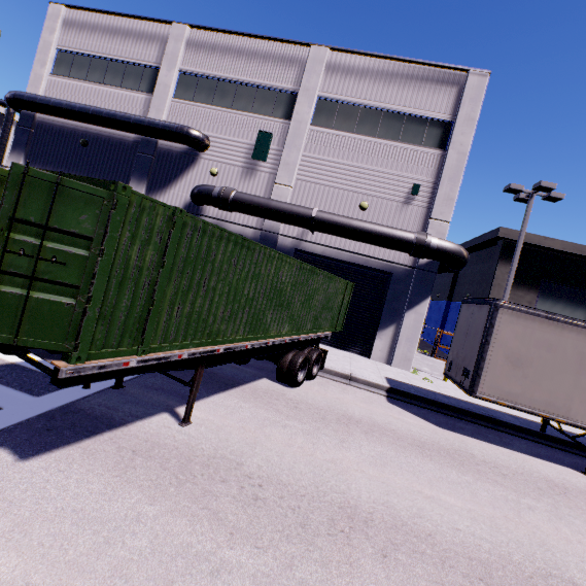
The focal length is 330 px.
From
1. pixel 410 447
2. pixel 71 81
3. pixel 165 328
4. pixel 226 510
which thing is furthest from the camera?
pixel 71 81

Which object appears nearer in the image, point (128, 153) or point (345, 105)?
point (345, 105)

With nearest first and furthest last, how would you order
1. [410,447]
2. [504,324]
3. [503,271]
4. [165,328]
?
[165,328] → [410,447] → [504,324] → [503,271]

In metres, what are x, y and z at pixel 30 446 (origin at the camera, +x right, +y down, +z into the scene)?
(-3.54, 2.06, 4.62)

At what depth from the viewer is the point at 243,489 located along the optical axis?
4850 mm

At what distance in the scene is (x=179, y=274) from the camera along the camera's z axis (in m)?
5.01

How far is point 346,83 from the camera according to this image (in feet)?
54.4

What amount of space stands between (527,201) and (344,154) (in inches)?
359

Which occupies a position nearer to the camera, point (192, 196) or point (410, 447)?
point (410, 447)

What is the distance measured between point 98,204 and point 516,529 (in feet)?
26.2

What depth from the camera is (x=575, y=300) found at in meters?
24.2

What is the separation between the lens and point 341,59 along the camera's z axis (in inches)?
655

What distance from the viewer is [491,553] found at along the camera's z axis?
485 cm

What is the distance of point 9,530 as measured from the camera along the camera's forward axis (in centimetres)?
338

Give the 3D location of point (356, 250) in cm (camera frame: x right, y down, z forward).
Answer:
(324, -215, 1648)

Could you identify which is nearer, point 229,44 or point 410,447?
point 410,447

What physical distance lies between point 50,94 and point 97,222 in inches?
886

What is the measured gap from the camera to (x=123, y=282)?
166 inches

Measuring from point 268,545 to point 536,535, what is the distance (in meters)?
4.78

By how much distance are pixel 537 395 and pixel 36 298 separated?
36.8 ft

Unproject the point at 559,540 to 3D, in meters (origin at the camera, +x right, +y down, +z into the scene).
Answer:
(4.52, 4.17, 5.62)

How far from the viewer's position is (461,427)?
10.3 metres

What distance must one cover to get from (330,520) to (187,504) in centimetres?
194
